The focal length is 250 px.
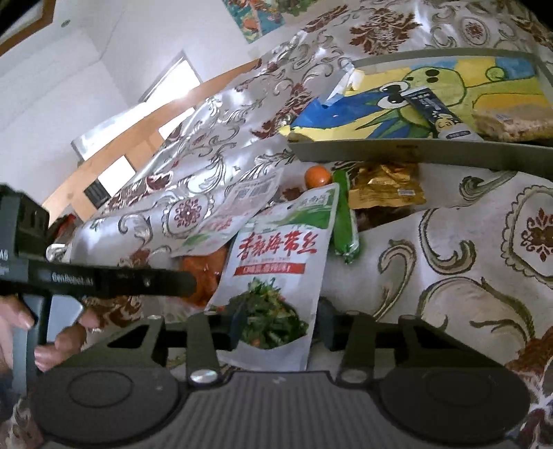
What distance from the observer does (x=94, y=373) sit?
0.045 m

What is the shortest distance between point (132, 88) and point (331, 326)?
250.9 centimetres

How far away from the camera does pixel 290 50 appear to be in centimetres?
58.5

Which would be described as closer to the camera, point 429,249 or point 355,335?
point 355,335

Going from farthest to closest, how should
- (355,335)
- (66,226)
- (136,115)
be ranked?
1. (136,115)
2. (66,226)
3. (355,335)

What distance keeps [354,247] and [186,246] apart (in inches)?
7.01

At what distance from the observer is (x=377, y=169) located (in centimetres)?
23.0

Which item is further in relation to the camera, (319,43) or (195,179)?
(319,43)

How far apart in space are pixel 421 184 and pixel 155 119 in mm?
653

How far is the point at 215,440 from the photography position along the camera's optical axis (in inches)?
1.37

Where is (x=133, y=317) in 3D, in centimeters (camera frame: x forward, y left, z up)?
(23.8, 16.0, -8.6)

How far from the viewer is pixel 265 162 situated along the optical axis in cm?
36.9

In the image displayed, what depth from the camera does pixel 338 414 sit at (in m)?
0.042

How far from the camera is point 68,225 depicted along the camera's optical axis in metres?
1.466

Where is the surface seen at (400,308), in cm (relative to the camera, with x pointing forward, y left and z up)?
(12.6, -6.7, -3.9)

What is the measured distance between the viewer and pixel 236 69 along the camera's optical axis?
29.21 inches

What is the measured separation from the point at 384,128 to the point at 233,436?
33.3 cm

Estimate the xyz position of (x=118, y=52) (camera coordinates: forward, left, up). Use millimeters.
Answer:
(1420, 1376, 1591)

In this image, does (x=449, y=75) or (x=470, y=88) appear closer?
(x=470, y=88)

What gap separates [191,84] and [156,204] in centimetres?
144.5

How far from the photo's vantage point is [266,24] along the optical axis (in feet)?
2.789

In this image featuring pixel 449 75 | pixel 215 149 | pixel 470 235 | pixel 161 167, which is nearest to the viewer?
pixel 470 235

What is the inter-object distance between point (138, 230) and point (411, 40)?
22.14 inches
